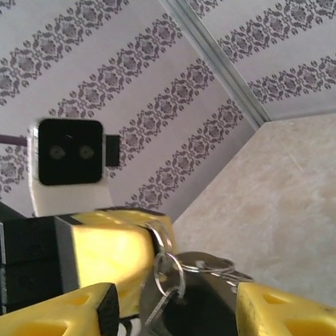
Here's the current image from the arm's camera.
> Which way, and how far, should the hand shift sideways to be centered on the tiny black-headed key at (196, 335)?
Right by 0.7cm.
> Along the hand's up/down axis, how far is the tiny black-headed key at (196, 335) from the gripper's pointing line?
Down by 3.1cm.
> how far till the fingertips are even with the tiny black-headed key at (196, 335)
Approx. 1.2cm.
